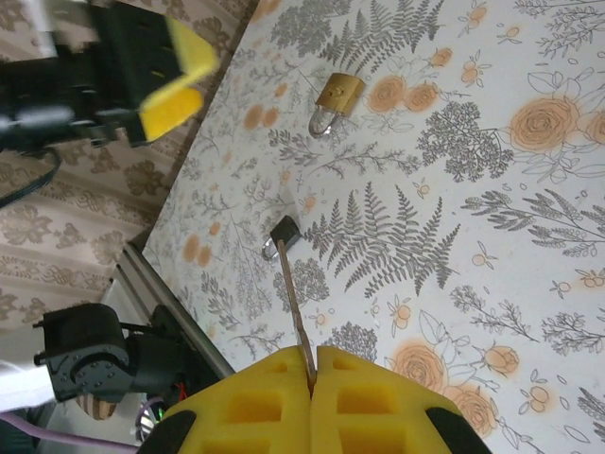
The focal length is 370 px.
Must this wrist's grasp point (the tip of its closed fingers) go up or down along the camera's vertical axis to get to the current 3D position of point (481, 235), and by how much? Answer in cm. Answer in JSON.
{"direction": "up", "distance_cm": 2.9}

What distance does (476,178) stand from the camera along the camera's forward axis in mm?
273

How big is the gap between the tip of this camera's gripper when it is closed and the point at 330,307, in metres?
0.239

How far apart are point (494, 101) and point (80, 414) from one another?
726 millimetres

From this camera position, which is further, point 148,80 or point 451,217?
point 451,217

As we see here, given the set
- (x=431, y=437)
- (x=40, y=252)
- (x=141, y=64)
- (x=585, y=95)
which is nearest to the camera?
(x=431, y=437)

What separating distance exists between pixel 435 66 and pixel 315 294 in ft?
0.766

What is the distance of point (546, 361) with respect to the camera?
21.3 centimetres

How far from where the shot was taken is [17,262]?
0.585 meters

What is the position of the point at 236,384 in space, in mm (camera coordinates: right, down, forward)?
(-13, 31, 72)

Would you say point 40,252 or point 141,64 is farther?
point 40,252

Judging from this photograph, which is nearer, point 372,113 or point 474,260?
point 474,260

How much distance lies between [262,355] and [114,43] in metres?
0.289

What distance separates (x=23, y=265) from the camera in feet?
1.944

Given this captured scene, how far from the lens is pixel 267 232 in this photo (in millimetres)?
417

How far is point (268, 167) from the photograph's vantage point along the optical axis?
0.452m

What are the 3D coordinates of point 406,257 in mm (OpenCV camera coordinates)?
(81, 25, 292)

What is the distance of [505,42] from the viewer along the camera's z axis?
290mm

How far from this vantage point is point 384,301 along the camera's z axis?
29.5 centimetres

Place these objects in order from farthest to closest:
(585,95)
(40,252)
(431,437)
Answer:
(40,252)
(585,95)
(431,437)

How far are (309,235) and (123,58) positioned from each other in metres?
0.222

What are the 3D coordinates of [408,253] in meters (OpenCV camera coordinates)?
(0.082, 0.021, 0.293)

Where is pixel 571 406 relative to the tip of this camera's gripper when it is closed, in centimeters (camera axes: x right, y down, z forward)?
(14.5, 6.3, 10.7)

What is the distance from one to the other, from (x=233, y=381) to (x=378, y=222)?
0.262m

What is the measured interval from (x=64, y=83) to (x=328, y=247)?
0.778 feet

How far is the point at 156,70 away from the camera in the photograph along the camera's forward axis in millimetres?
221

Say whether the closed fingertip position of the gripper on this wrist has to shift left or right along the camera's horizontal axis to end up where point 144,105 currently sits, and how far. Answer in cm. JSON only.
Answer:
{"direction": "left", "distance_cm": 9.9}
